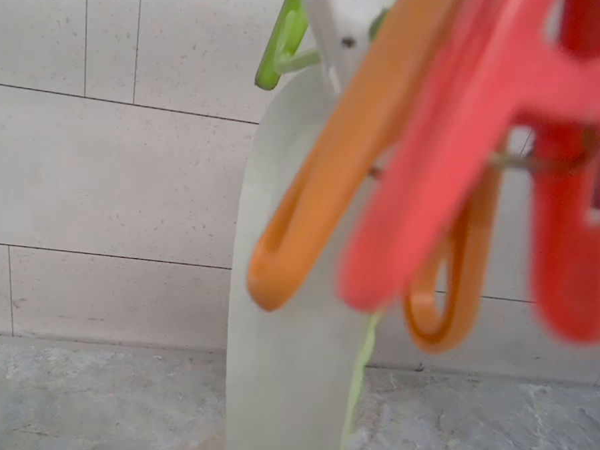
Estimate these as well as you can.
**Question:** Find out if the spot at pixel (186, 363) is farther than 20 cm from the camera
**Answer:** yes

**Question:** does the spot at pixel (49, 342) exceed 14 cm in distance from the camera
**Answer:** yes

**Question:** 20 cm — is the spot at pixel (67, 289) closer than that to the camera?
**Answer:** no

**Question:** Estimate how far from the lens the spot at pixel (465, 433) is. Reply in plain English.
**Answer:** It's 39.6 cm away.

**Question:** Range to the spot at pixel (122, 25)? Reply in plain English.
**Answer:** I'd estimate 32.0 cm.

